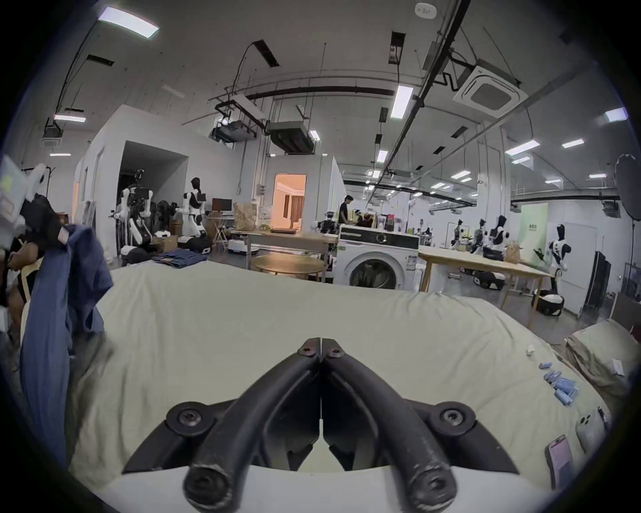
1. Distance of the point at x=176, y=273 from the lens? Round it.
Roughly 0.7 metres.
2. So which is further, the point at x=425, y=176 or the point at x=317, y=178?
The point at x=425, y=176 is the farther one.
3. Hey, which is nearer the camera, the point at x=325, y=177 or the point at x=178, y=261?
Closer: the point at x=178, y=261
